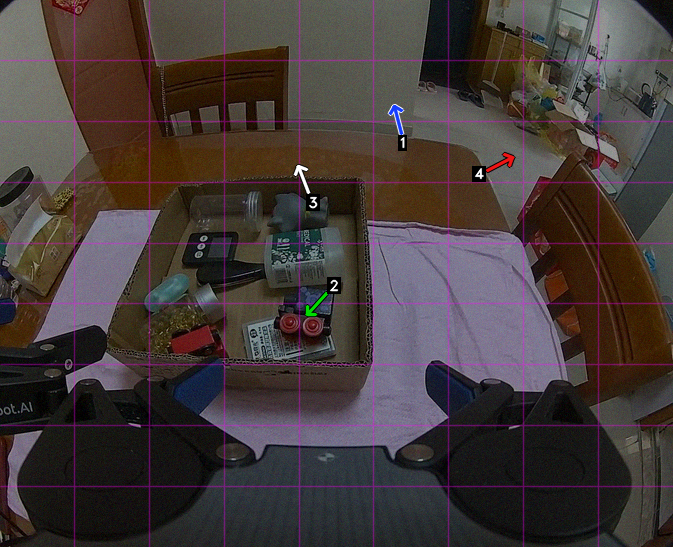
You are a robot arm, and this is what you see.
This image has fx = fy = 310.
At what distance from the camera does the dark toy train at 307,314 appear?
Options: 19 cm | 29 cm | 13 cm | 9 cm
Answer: 29 cm
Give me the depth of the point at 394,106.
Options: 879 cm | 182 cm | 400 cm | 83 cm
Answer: 182 cm
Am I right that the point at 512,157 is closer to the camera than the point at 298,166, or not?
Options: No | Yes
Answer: No
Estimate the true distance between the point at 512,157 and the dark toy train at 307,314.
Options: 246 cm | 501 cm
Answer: 246 cm
